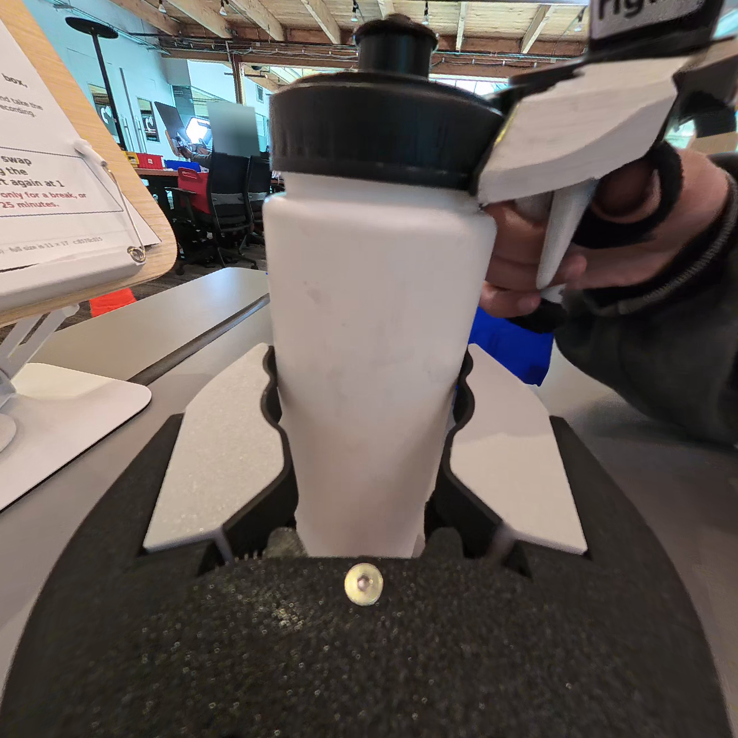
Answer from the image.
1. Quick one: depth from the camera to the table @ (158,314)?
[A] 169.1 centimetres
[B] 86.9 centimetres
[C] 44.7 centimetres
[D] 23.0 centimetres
[C]
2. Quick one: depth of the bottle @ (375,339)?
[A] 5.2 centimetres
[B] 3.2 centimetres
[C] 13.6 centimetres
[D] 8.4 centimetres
[D]
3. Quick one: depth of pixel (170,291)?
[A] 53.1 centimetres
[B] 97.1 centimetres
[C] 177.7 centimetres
[A]
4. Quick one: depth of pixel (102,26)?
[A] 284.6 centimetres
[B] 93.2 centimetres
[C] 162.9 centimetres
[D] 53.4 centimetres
[A]
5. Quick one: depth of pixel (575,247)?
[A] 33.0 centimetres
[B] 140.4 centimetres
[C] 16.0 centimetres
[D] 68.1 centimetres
[C]
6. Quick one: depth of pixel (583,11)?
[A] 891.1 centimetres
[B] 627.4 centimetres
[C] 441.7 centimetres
[C]
